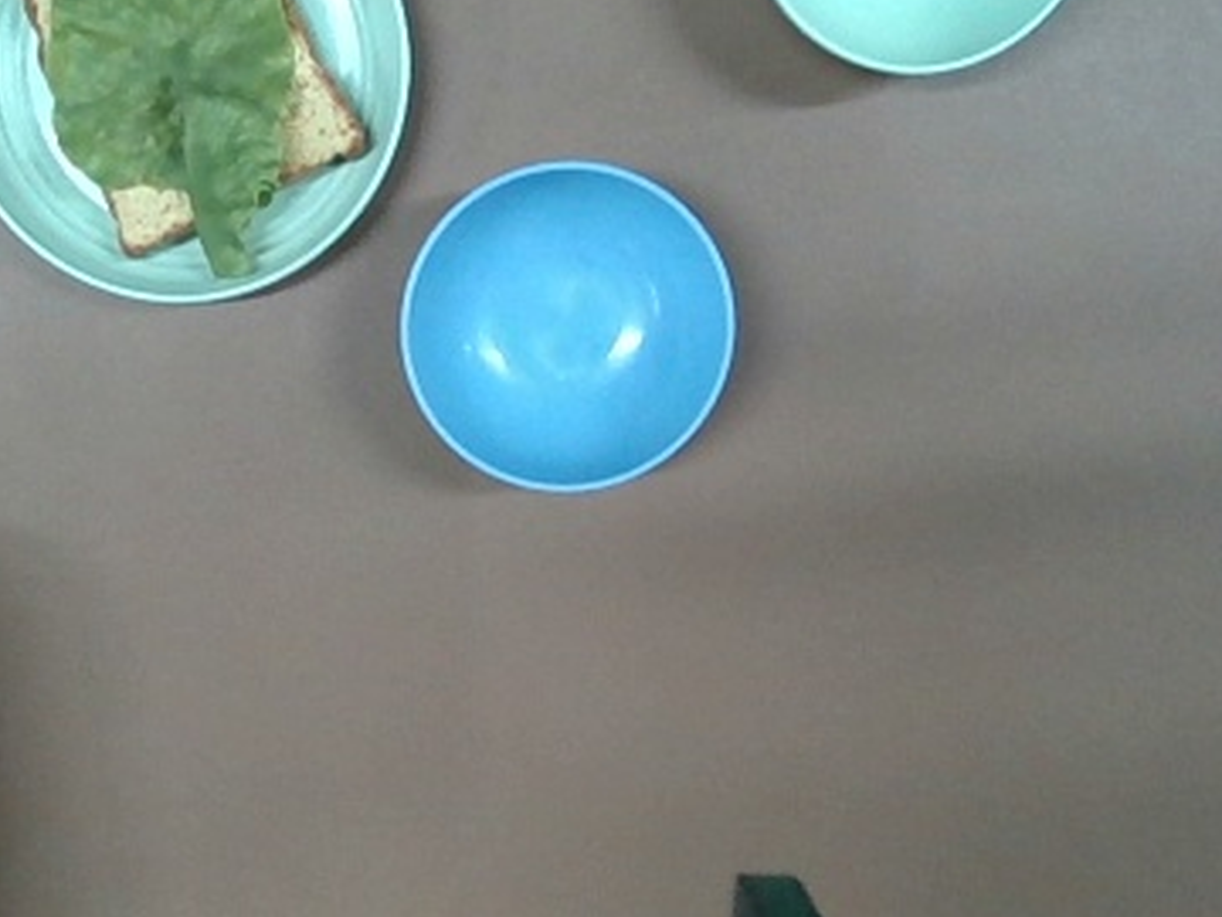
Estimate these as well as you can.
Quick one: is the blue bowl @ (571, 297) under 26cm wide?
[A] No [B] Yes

[B] Yes

